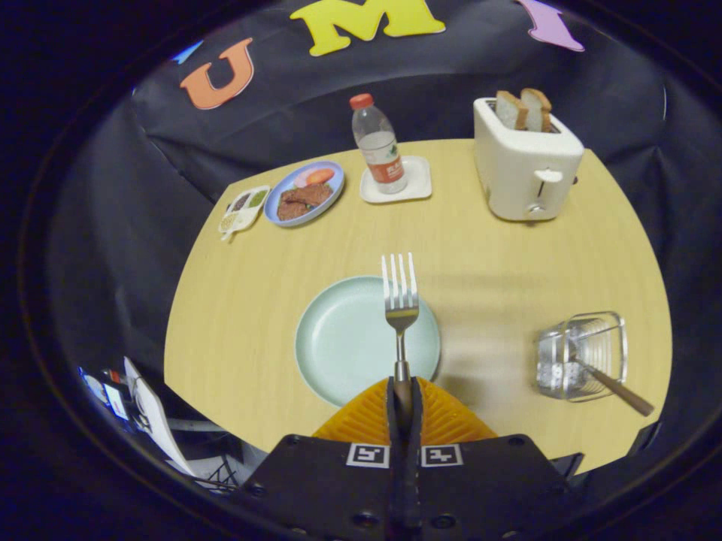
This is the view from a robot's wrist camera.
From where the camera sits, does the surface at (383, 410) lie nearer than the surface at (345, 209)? yep
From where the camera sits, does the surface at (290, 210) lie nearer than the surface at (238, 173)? yep
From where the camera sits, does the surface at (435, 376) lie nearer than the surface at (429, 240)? yep
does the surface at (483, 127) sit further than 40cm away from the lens nope
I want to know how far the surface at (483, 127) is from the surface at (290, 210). around 40.3cm
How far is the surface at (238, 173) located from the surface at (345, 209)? around 62.8cm
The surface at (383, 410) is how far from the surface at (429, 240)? around 31.3cm
